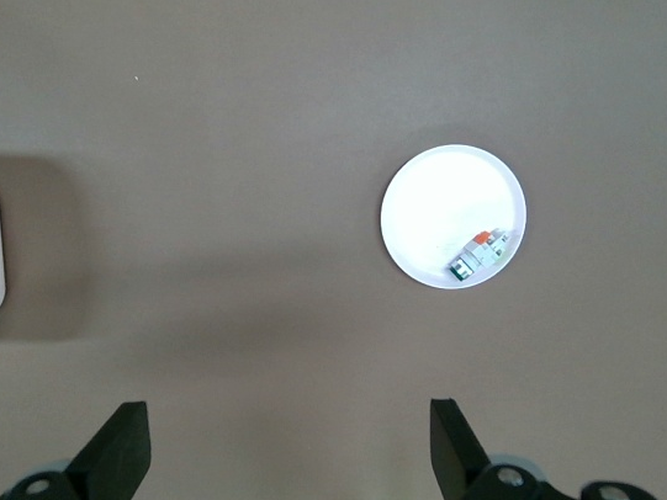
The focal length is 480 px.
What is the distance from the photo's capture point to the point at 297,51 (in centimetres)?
59.2

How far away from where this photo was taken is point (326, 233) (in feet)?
2.067

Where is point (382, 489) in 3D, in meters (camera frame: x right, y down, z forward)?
(0.070, 0.343, 0.692)

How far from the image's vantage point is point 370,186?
61.9cm

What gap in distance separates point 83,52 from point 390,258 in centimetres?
47.8

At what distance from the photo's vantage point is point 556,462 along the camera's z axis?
2.240 feet

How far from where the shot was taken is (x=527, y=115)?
604 mm

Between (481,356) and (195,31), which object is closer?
(195,31)

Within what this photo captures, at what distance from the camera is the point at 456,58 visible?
59.3 cm

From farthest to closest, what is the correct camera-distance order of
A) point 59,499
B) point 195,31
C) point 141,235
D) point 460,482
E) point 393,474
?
1. point 393,474
2. point 141,235
3. point 195,31
4. point 460,482
5. point 59,499

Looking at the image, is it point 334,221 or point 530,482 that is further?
point 334,221

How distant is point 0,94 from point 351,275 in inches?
20.42

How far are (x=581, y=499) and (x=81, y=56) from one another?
688 mm

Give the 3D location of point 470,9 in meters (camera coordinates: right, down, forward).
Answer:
(0.169, -0.299, 0.583)

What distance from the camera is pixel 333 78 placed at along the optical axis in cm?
59.7

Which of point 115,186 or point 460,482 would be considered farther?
point 115,186

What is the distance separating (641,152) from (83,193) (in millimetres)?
729

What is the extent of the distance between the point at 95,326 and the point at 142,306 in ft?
0.244

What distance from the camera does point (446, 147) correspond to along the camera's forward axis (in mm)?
599

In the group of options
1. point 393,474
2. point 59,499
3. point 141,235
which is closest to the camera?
point 59,499

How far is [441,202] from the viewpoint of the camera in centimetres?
61.8

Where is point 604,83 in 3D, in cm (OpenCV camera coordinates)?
(34.0, -21.0, 59.7)

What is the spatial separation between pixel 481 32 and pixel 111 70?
1.546ft
